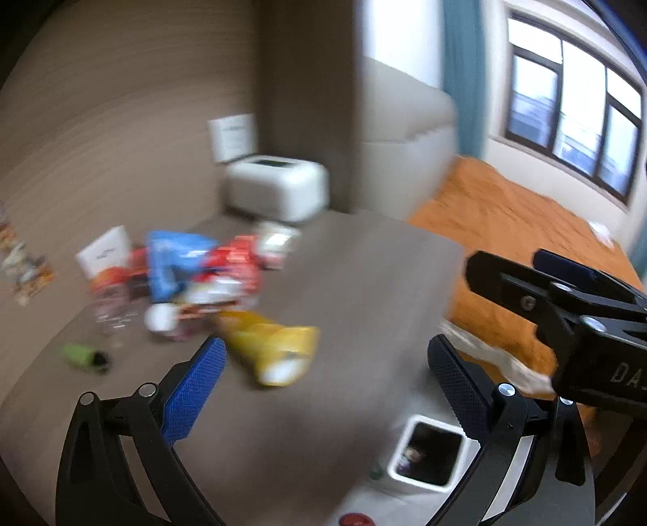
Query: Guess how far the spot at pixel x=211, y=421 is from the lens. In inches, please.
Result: Its depth is about 7.0 in.
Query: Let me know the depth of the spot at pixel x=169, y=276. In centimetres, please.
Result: Somewhere near 25.9 cm.
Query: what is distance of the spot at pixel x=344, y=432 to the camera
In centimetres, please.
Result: 17.8 cm or so.
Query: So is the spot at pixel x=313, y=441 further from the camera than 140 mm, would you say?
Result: yes
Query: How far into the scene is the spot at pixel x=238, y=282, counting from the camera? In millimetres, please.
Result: It's 238 mm away.
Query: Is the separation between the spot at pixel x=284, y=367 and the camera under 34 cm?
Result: yes
